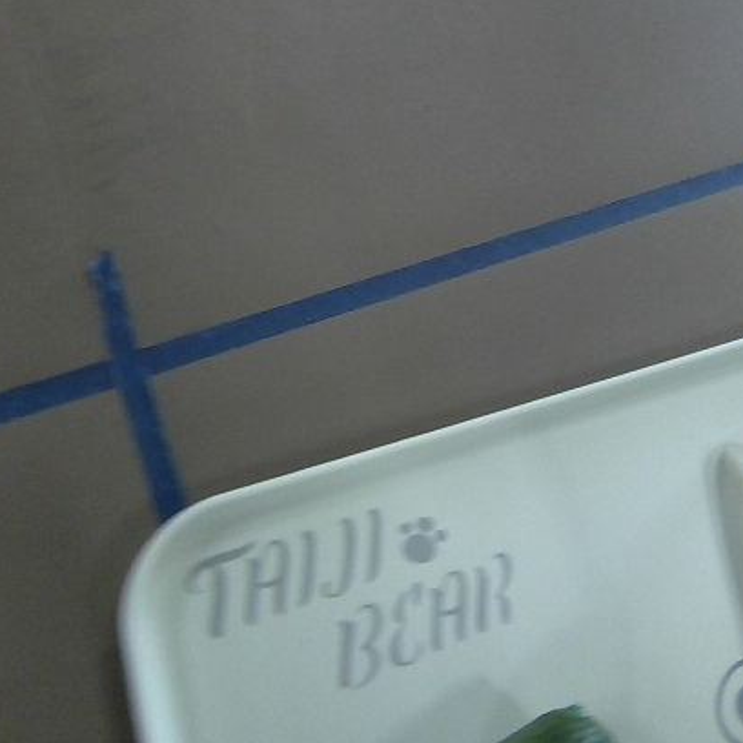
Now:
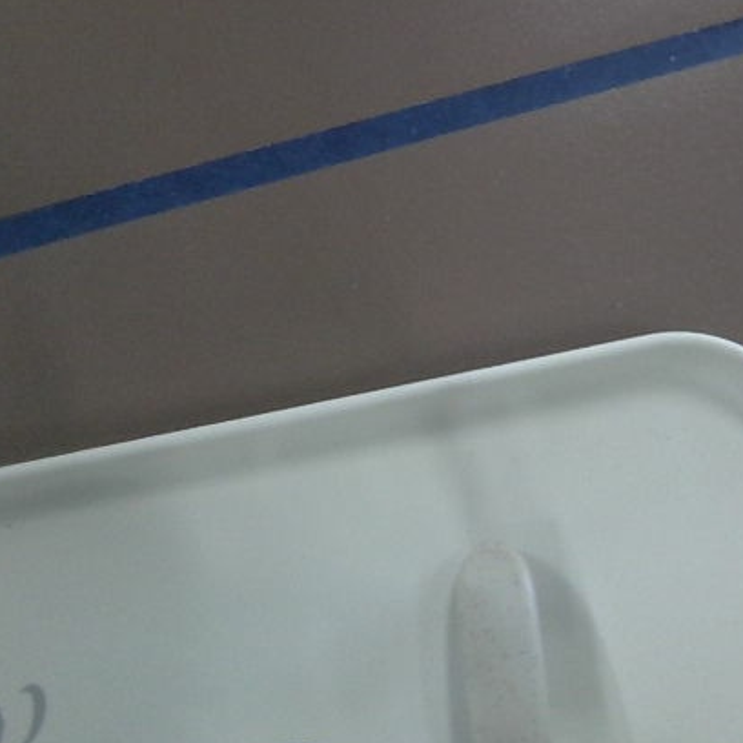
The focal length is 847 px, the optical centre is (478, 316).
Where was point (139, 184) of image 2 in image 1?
[498, 238]
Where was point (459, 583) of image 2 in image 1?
[717, 466]
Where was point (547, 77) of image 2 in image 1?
[710, 175]
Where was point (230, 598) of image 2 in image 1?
[601, 487]
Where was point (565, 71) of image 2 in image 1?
[718, 172]
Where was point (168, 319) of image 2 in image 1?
[531, 323]
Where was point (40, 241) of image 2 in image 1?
[444, 275]
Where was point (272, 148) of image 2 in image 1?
[571, 216]
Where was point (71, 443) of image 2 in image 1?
[489, 403]
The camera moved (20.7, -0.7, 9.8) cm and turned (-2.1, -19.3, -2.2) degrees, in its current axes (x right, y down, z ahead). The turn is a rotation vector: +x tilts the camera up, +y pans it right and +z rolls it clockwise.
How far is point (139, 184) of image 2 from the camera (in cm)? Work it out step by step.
In image 1: (498, 238)
Lens distortion: small
Corrected for the turn = (498, 238) rotated by (2.1, 19.3, 2.2) degrees = (802, 206)
Shift in x = 802 - 139 = 663 px
Pixels from centre = 802 - 478 = 324 px
Depth = (focal length * move right - pixels from centre * move ahead) / shift = (847 * 20.7 - 324 * 9.8) / 663 = (17532.9 - 3175.2) / 663 = 14357.7 / 663 = 21.7 cm
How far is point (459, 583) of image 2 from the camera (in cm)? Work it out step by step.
In image 1: (717, 466)
Lens distortion: small
Corrected for the turn = (717, 466) rotated by (2.1, 19.3, 2.2) degrees = (1062, 474)
Shift in x = 1062 - 459 = 603 px
Pixels from centre = 1062 - 478 = 584 px
Depth = (focal length * move right - pixels from centre * move ahead) / shift = (847 * 20.7 - 584 * 9.8) / 603 = (17532.9 - 5723.2) / 603 = 11809.7 / 603 = 19.6 cm
